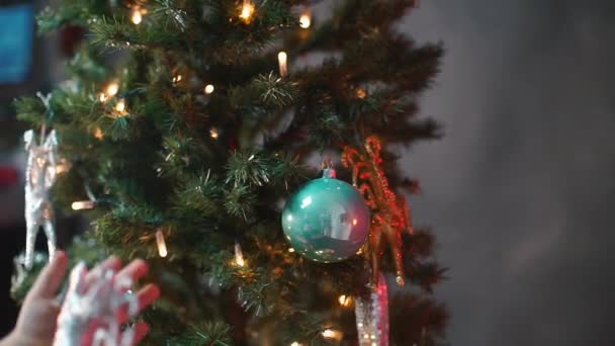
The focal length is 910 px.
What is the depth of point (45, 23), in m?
0.870
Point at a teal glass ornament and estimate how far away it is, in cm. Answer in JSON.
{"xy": [326, 220], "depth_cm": 71.4}
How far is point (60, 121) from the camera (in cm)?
86.1
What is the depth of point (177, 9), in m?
0.748
